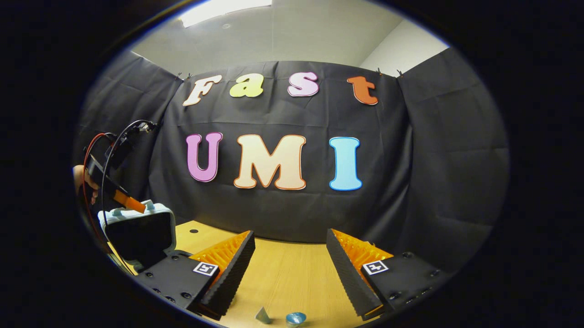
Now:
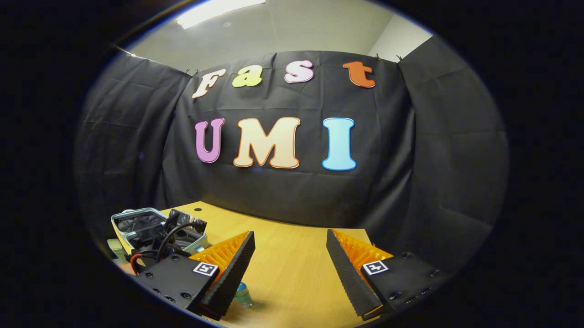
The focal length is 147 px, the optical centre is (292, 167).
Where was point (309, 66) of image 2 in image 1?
[314, 79]
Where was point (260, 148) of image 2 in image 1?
[264, 169]
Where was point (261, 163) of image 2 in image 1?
[265, 184]
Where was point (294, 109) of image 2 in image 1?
[298, 126]
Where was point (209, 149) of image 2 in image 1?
[204, 167]
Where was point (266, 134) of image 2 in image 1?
[270, 153]
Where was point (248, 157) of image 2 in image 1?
[251, 178]
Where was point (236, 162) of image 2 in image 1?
[237, 183]
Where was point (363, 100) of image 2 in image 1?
[367, 118]
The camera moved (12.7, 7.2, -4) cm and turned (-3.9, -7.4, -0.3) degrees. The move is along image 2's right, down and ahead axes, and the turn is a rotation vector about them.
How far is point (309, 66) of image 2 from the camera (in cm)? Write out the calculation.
Same point in image 1: (314, 79)
Lens distortion: too large to triangulate
Depth by eye ≈ 78.0 cm
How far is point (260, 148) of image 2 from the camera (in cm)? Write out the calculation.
Same point in image 1: (264, 169)
Lens distortion: small
With the camera's turn undone = (264, 169) rotated by (3.9, 7.4, 0.3) degrees = (283, 159)
Disparity in x = 283 − 260 = 23 px
Pixels from centre = 283 − 292 = -9 px
Depth = (focal length × move right − pixels from centre × move ahead) / disparity = (147 × 12.7 − (-9) × (-4)) / 23 = (1866.9 − 36) / 23 = 1830.9 / 23 = 79.6 cm
